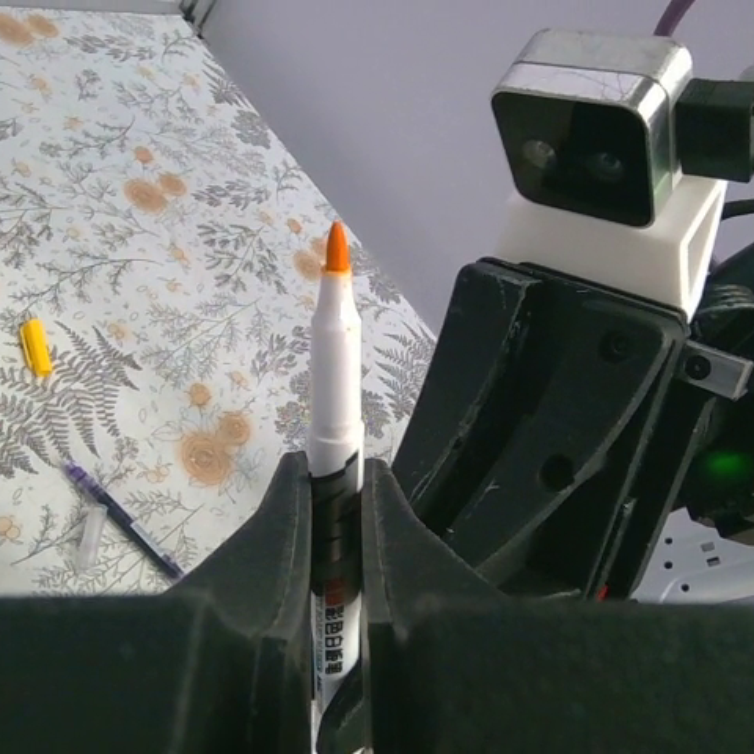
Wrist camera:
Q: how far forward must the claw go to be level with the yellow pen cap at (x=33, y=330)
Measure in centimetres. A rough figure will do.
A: about 25 centimetres
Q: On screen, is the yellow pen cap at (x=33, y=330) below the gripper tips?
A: no
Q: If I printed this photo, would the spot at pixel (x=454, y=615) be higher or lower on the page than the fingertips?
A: lower
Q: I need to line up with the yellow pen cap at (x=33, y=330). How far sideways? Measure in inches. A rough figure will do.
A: 9 inches left
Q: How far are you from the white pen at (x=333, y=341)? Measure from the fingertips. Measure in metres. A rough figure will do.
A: about 0.04 metres
